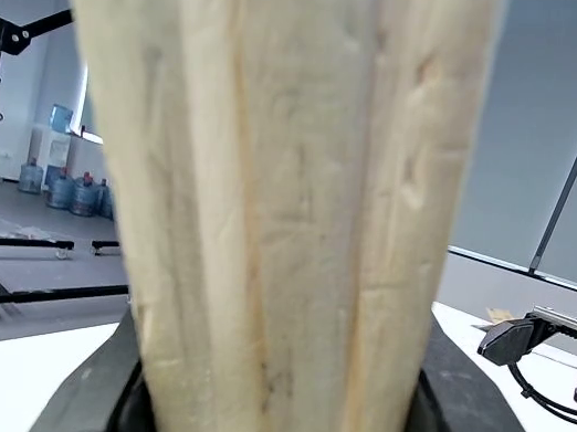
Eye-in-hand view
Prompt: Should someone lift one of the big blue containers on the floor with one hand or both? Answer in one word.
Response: Both

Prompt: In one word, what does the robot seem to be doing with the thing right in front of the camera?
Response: Holding

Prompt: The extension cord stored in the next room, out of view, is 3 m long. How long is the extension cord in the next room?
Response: The extension cord is 3 m long.

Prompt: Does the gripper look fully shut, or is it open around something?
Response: Open around an object

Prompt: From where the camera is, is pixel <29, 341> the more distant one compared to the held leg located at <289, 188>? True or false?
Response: true

